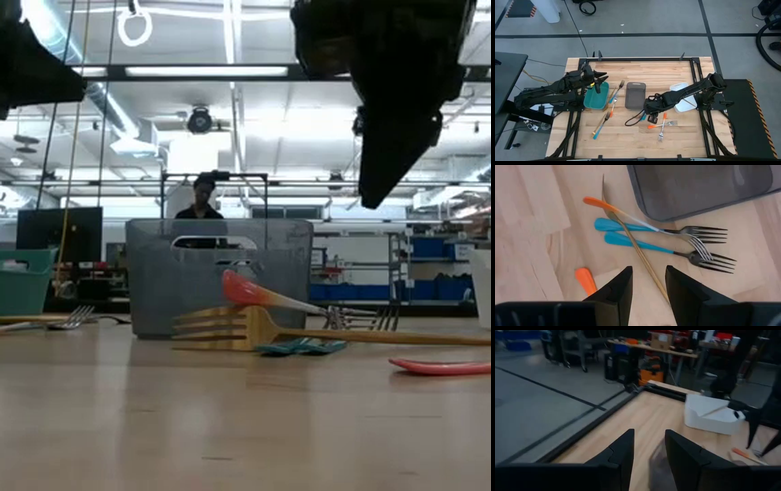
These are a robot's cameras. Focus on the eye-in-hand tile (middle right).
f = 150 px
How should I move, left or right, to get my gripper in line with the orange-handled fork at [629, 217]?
Left.

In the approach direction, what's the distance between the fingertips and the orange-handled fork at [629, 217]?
Roughly 10.9 centimetres.

